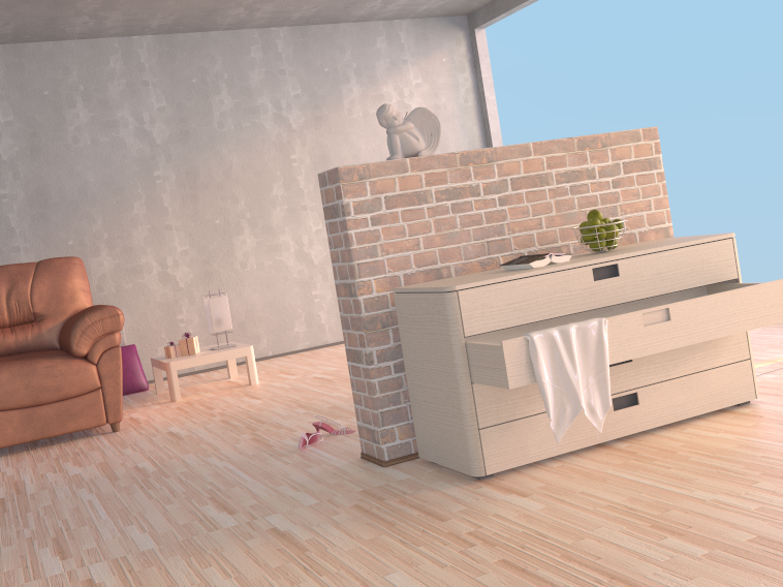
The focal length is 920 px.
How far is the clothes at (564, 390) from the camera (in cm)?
272.3
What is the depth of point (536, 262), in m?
3.111
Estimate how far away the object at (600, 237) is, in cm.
330.9
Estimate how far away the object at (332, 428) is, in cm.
386.5
